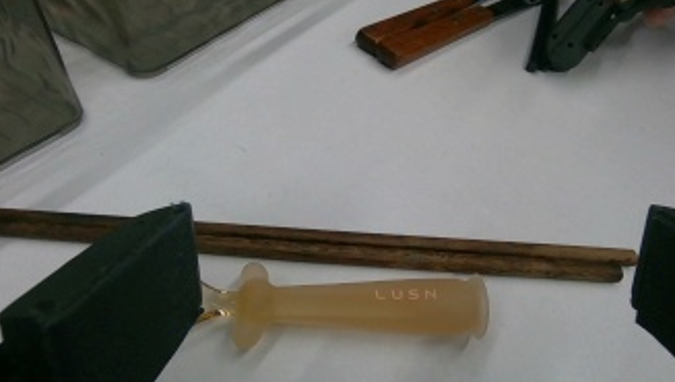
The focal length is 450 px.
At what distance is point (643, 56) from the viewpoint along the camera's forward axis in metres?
0.286

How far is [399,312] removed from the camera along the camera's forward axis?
139 millimetres

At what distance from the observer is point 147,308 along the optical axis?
0.073 meters

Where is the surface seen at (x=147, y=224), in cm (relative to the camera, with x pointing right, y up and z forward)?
(-3.2, -0.6, 7.8)

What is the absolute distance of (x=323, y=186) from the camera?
188 millimetres

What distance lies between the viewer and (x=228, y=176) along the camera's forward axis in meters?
0.187

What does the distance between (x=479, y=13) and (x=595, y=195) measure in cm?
14.5

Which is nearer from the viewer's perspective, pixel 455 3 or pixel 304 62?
pixel 304 62

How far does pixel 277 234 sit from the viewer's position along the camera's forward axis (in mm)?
169

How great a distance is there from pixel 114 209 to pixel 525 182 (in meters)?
0.171

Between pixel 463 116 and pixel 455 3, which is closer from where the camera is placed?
pixel 463 116

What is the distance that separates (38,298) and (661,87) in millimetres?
327

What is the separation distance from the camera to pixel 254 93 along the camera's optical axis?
22.2cm

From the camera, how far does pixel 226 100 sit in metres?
0.217

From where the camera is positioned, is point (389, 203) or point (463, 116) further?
point (463, 116)

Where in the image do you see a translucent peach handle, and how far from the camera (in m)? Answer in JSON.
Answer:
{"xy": [362, 306], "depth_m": 0.141}

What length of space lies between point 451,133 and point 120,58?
16.0cm

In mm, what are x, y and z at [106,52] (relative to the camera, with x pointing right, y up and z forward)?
(-109, 66, 221)
